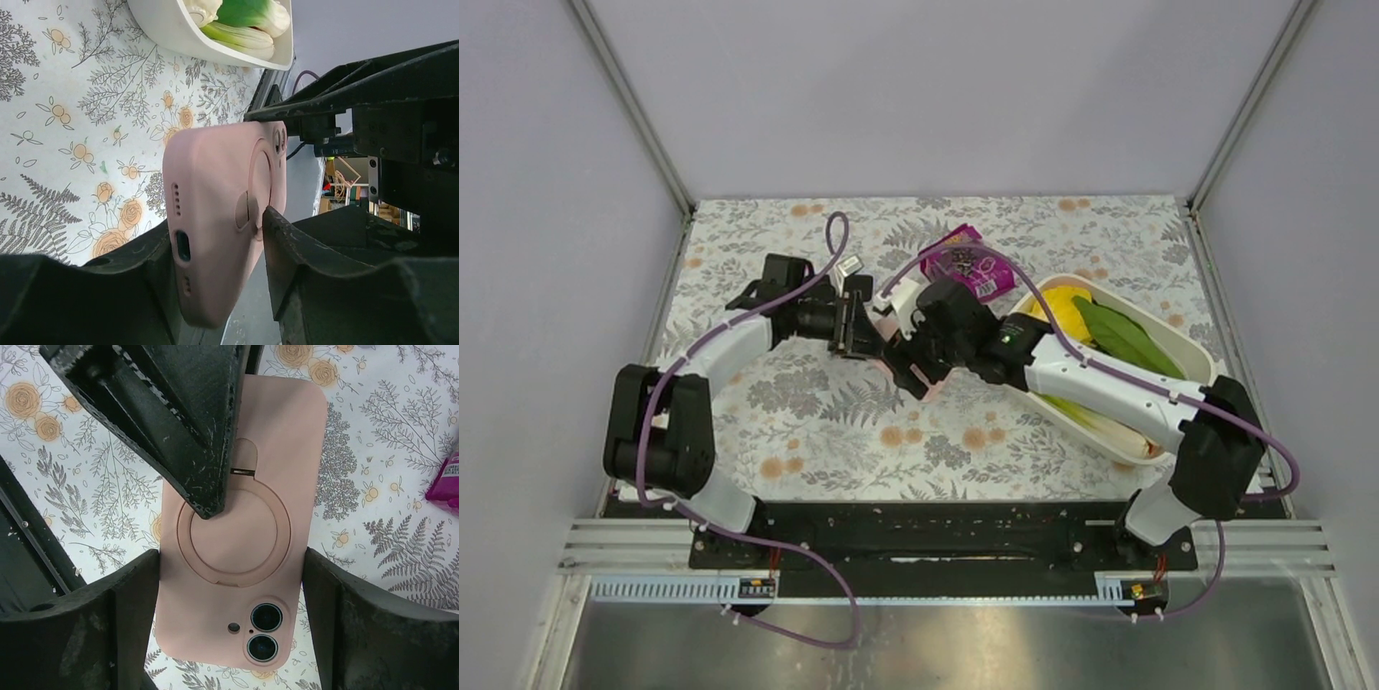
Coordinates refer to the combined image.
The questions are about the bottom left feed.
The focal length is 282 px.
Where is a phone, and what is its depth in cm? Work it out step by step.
Pixel: (260, 648)
Edges: (214, 663), (256, 376)
Size in pixels = √((256 − 214)² + (663 − 376)²) = 290 px
Real size ≈ 14.6 cm
Distance from the camera = focal length × real size / size in pixels = 282 × 14.6 / 290 = 14.2 cm
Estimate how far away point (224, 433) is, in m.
0.106
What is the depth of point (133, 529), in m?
0.312
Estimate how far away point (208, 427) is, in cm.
10.5
